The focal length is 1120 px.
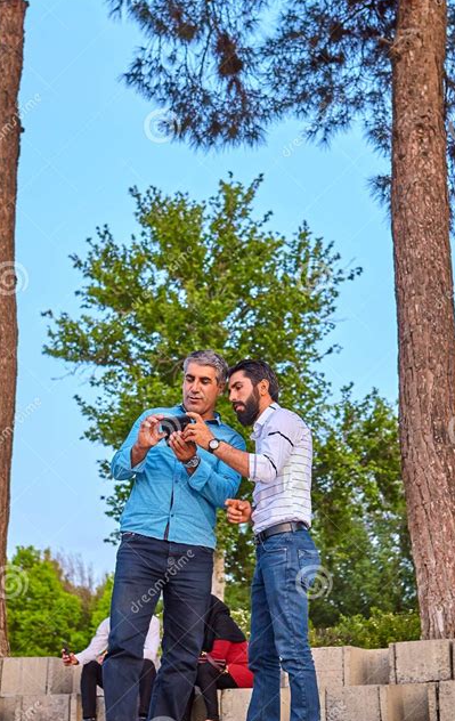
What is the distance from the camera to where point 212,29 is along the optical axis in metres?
11.0

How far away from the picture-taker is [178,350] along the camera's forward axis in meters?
18.4

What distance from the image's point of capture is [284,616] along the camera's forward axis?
4.12 meters

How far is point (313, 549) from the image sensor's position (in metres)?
4.32

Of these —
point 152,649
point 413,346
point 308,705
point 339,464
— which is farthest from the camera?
point 339,464

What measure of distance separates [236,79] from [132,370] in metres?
8.19

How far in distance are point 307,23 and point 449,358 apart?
443cm

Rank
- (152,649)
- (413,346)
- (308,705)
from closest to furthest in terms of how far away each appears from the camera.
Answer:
(308,705)
(152,649)
(413,346)

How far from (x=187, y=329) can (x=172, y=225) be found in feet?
7.59

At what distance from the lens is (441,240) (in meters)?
7.76

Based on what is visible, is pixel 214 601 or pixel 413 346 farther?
pixel 413 346

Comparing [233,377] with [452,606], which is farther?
[452,606]

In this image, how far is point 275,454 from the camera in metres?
4.23

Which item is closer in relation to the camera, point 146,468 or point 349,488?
point 146,468

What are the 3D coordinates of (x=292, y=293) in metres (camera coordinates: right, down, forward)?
(1.10, -1.13, 18.98)

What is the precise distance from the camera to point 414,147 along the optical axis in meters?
7.98

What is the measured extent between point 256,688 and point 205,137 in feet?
24.4

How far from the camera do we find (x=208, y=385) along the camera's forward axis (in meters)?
4.35

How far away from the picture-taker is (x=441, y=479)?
7.05 meters

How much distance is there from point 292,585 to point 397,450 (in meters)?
15.2

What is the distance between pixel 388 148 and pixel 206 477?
730cm

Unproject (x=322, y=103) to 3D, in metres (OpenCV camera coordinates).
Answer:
(0.91, -2.48, 10.82)

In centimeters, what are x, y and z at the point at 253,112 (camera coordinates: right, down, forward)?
(25, -241, 1090)
